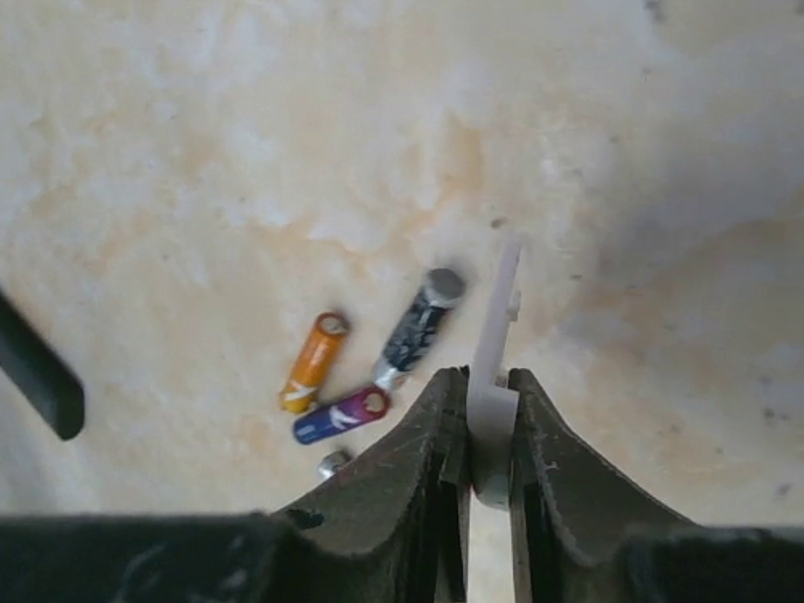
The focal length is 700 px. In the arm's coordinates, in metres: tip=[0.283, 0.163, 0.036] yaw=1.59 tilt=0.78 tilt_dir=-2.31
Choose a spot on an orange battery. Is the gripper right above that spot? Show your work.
Orange battery: pixel (327, 336)
Where the gripper would land: (547, 341)
Offset right in the image ≈ -0.070 m
Offset up in the image ≈ -0.016 m
Image right, in the arm's axes = (cos(yaw), sin(yaw)) = (cos(1.59), sin(1.59)) = (-0.019, 1.000)
Image up, in the arm's axes = (-sin(yaw), cos(yaw)) = (-1.000, -0.019)
Move = offset right × image right + offset up × image up = -0.070 × (-0.019, 1.000) + (-0.016) × (-1.000, -0.019) = (0.017, -0.070) m
Goal = tip + move = (0.283, 0.163) + (0.017, -0.070) = (0.300, 0.093) m
Distance to move = √(0.017² + (-0.070)²) = 0.072 m
Lined up (within 0.02 m)? 0.072 ≥ 0.02, so no
